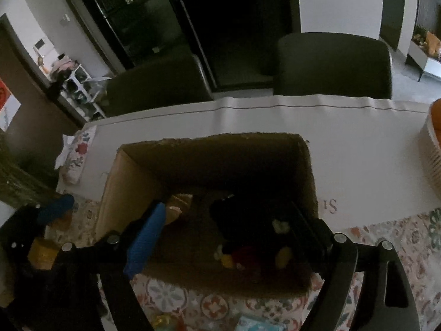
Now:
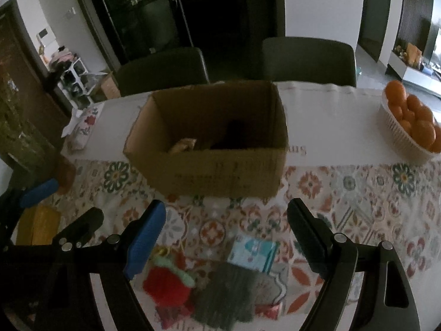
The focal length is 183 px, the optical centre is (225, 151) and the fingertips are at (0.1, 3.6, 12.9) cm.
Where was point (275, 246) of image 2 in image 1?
[283, 330]
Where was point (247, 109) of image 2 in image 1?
[262, 165]
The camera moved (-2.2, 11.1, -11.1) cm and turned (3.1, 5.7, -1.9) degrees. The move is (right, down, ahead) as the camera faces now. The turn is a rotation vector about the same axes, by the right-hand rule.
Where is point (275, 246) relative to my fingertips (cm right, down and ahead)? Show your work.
Same point in image 1: (283, 330)
Lens distortion: too large to triangulate
Depth: about 25.5 cm
Right of the camera: about 8.0 cm
Down from the camera: about 15.0 cm
Offset = (right, down, depth) - fingertips = (8.0, 15.0, 25.5) - (0.1, 3.6, 12.9) = (7.9, 11.4, 12.6) cm
Between the fingers? no
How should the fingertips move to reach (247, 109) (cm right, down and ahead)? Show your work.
Same point in image 1: (262, 165)
Lens distortion: small
With the camera's turn undone = (262, 165) rotated by (-3.1, -5.7, 1.9) degrees = (243, 176)
Parallax in y = 176 - 109 = 67 px
Pixels from centre = 176 - 151 = 25 px
Depth = (focal length * move down - pixels from centre * move ahead) / parallax = (183 * 11.1 - 25 * (-11.1)) / 67 = (2031.3 - (-277.5)) / 67 = 2308.8 / 67 = 34.5 cm
Right of the camera: about 4.3 cm
Down from the camera: about -8.1 cm
Offset = (right, down, depth) - fingertips = (4.3, -8.1, 34.5) - (0.1, 3.6, 12.9) = (4.2, -11.7, 21.6) cm
Between the fingers? no
